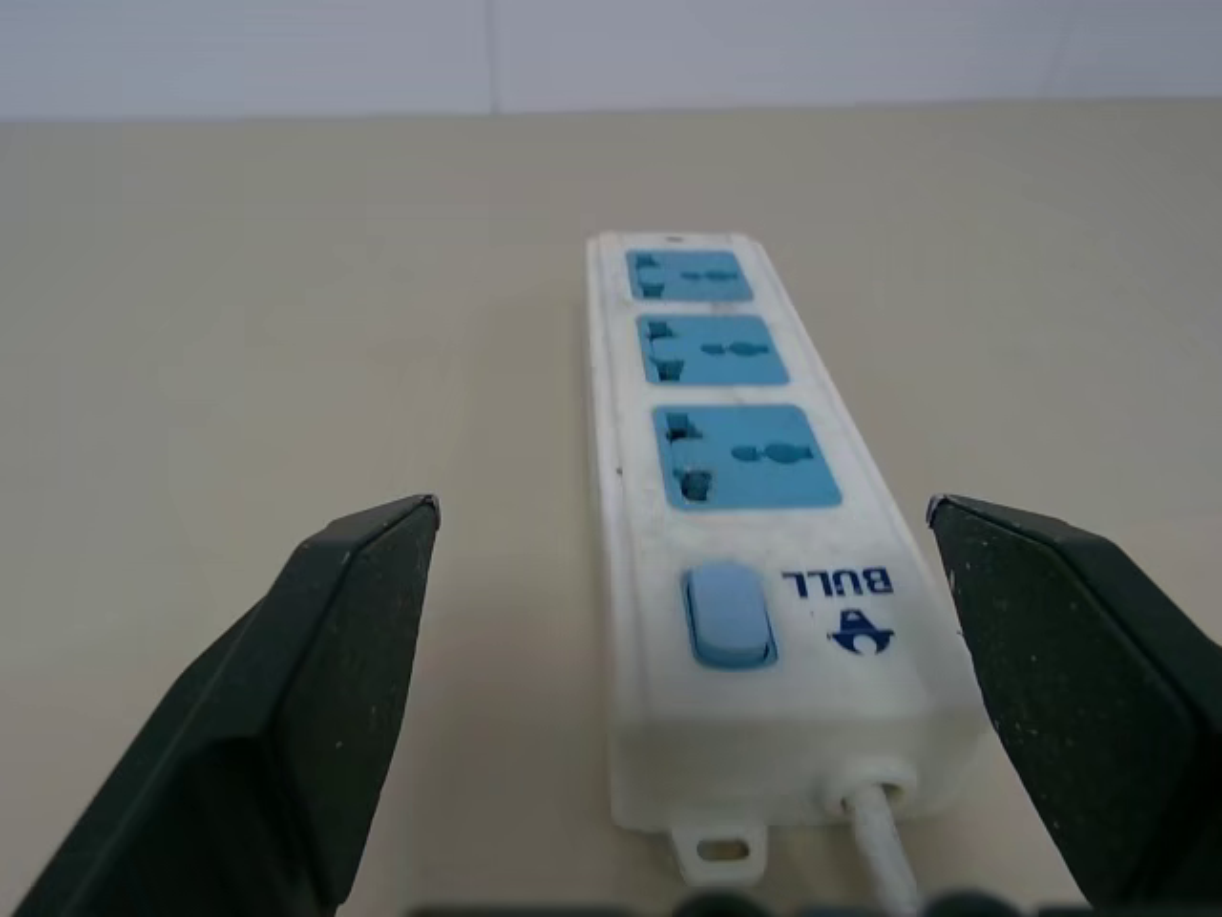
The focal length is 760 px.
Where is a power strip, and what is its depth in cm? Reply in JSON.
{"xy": [736, 535], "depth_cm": 12.9}
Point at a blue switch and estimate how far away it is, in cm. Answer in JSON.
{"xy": [728, 614], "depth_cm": 11.3}
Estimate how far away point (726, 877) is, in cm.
11.9
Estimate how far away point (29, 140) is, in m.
0.383
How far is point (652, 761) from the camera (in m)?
0.108
